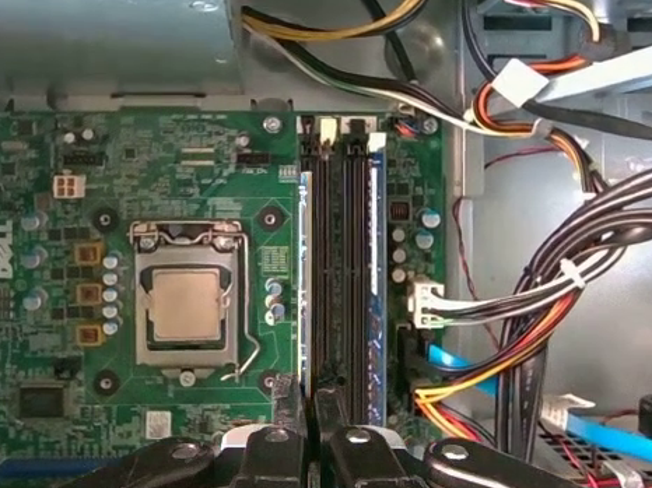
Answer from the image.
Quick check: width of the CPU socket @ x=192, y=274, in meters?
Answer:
0.047 m
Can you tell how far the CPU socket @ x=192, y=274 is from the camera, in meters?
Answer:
0.250 m
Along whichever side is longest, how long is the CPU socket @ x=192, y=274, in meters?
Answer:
0.067 m
